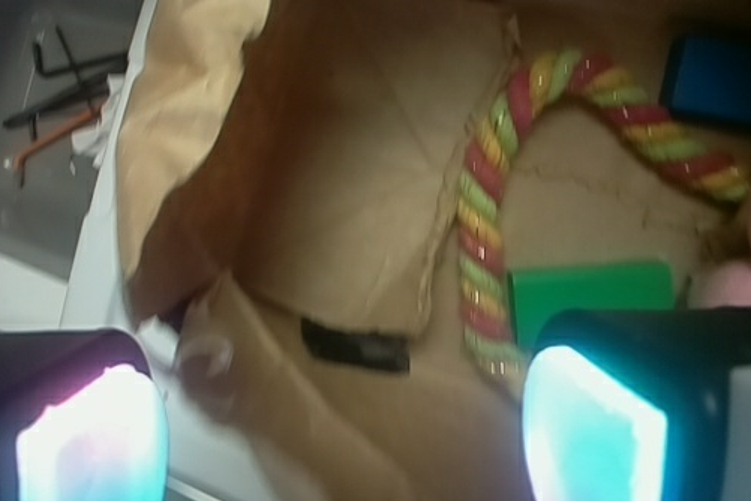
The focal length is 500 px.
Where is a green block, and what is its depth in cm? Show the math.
Position in the image: (624, 285)
Edge pixels: (512, 311), (674, 291)
Size in pixels = √((674 − 512)² + (311 − 291)²) = 163 px
Physical size ≈ 6.5 cm
Depth = focal length × physical size / size in pixels = 500 × 6.5 / 163 = 19.9 cm
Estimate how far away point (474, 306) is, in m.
0.204
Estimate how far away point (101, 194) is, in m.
0.261
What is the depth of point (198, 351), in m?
0.093
